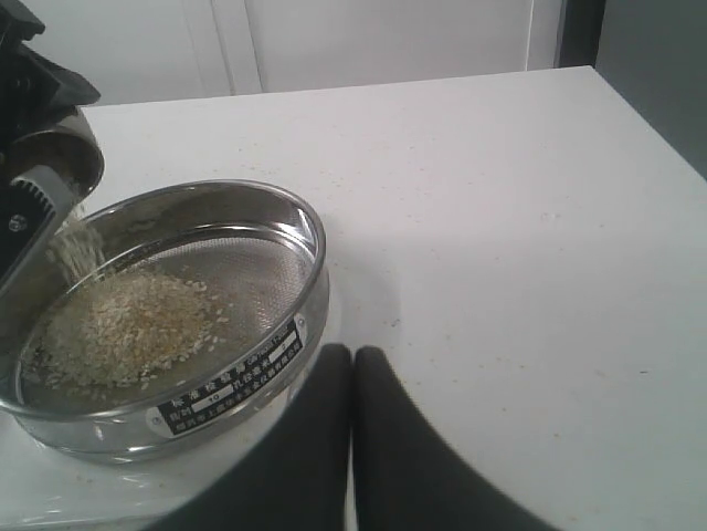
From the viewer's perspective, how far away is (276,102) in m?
0.68

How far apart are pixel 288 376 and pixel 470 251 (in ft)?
0.58

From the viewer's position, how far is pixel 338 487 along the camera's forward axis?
67 millimetres

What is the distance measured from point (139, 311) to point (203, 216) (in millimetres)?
106

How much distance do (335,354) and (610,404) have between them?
237mm

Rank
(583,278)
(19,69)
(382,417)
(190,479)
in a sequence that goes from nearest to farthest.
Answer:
(382,417), (19,69), (190,479), (583,278)

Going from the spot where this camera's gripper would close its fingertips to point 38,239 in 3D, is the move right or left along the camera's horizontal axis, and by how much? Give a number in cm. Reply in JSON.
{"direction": "left", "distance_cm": 13.7}

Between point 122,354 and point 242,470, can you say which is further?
point 122,354

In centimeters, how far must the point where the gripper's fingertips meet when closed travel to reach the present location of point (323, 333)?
23.4

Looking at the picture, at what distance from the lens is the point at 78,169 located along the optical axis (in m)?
0.26

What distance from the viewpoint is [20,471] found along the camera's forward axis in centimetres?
29.1

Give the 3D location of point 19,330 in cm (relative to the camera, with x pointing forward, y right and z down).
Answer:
(34.5, -20.9, 5.4)

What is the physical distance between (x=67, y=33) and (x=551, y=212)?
40.90 inches

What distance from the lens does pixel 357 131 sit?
59.3 centimetres

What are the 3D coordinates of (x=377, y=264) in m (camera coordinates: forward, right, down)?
(0.404, 0.019, 0.016)

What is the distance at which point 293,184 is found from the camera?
513mm

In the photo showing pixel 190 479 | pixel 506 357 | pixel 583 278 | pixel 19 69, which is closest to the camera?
pixel 19 69

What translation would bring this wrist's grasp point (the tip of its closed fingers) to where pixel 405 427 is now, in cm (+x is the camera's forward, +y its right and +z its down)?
(-3.6, 0.9, -0.4)

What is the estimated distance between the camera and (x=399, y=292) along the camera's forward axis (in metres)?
0.38

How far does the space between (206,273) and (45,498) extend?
0.17 meters

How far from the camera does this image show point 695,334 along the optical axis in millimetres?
324

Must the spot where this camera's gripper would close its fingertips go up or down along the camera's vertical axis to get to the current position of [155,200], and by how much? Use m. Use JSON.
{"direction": "up", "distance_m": 0.064}

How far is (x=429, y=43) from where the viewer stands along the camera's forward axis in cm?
109.0

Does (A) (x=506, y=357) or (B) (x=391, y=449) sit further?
(A) (x=506, y=357)

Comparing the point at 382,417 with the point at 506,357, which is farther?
the point at 506,357

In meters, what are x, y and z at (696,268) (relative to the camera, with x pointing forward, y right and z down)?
(0.370, 0.231, 0.017)

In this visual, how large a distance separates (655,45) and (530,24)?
33.1 cm
